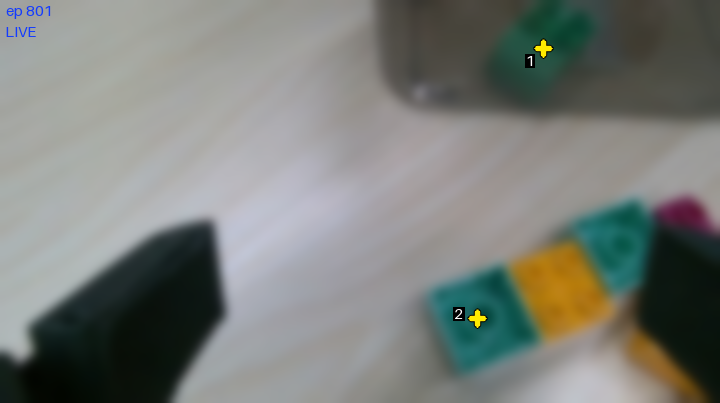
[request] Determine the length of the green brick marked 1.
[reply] 5.3 cm.
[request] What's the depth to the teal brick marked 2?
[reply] 16.2 cm.
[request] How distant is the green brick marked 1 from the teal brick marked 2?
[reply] 13.5 cm.
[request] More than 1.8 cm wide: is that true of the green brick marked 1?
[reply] Yes.
